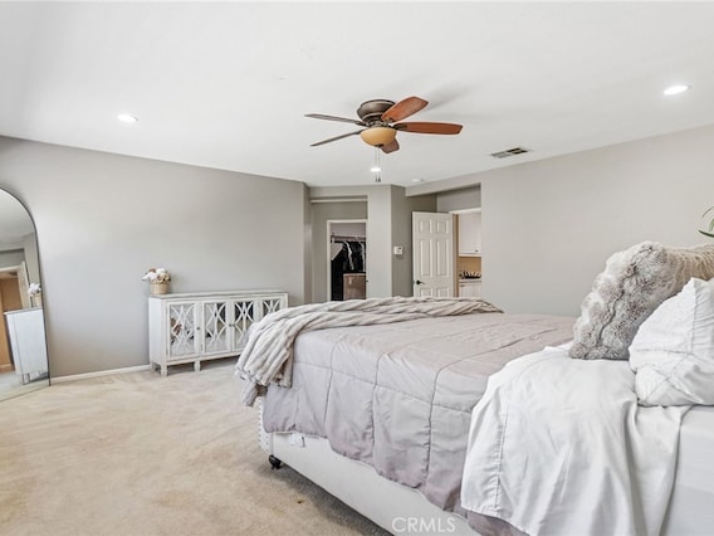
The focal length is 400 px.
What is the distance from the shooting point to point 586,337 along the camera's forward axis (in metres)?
1.28

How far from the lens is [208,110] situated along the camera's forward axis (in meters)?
3.16

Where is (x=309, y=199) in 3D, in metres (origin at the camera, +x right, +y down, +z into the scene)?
(-0.72, -1.04, 6.15)

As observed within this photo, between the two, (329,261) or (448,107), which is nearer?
(448,107)

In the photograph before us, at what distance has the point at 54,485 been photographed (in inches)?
80.9

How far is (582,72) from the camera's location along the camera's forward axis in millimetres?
2639

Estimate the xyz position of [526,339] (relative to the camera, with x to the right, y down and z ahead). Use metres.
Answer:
(0.80, 0.34, 1.93)

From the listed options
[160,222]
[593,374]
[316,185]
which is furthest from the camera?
[316,185]

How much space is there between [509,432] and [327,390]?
2.90ft

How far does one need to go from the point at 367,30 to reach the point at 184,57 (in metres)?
1.10

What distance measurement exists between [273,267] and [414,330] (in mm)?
3757

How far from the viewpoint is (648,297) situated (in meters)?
1.17

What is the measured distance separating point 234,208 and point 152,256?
3.78 feet

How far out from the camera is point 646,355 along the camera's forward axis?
1.06m

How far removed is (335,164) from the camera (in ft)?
15.9

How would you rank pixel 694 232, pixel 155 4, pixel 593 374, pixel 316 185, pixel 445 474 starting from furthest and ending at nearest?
pixel 316 185 → pixel 694 232 → pixel 155 4 → pixel 445 474 → pixel 593 374

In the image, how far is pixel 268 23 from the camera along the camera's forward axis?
2051 mm

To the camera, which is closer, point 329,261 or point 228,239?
point 228,239

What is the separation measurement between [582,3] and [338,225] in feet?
20.9

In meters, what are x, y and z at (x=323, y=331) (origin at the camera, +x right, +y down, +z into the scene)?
(-0.17, 0.32, 2.05)

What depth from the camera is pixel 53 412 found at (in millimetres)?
3120

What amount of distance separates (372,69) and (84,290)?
363 centimetres

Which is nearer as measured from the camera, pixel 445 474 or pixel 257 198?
pixel 445 474
